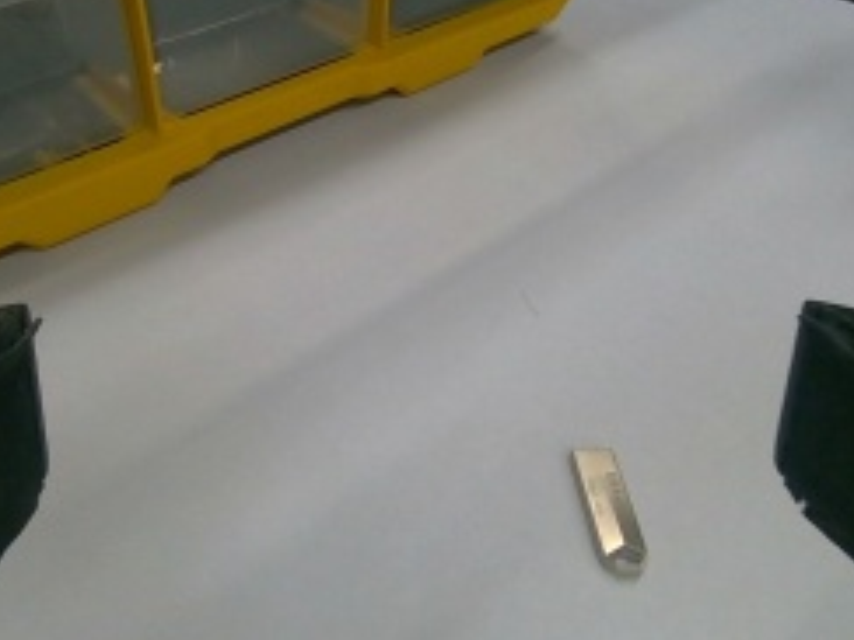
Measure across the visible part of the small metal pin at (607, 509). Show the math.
Physical span ≈ 3.7 cm
Edges: (588, 450), (630, 576)
Span in pixels = √((630 - 588)² + (576 - 450)²) = 133 px
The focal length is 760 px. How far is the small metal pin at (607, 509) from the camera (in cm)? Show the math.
Depth = focal length × physical span / span in pixels = 760 × 3.7 / 133 = 21.1 cm
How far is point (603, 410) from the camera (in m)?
0.240
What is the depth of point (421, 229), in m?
0.304
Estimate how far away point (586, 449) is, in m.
0.226
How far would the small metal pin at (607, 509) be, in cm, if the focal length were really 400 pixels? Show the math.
Depth = focal length × physical span / span in pixels = 400 × 3.7 / 133 = 11.1 cm
